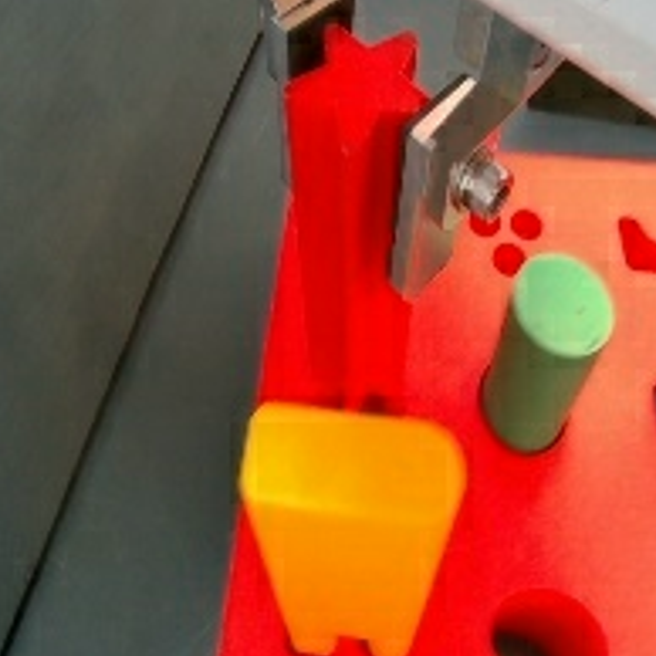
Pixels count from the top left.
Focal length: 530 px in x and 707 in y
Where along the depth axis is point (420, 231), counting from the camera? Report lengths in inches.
4.7 inches.
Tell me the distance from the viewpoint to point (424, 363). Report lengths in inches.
8.8 inches.
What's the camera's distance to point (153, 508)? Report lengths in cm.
25.2 centimeters.
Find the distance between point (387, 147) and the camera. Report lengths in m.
0.121 meters.
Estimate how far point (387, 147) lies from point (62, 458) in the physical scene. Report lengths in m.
0.208 meters.
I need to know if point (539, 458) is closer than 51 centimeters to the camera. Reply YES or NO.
YES.
